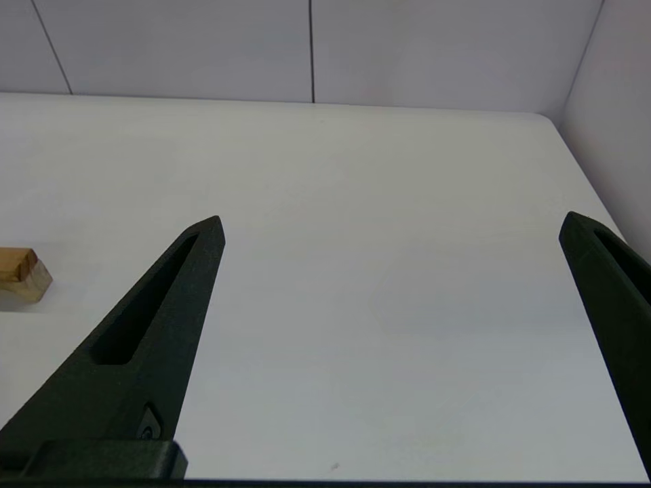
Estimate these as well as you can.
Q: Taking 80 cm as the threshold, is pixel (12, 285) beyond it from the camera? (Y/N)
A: N
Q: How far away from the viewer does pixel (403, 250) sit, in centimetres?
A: 44.4 cm
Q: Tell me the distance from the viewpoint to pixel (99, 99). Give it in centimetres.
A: 72.9 cm
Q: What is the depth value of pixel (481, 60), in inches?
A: 25.2 in
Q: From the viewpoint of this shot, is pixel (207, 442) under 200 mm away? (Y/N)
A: N
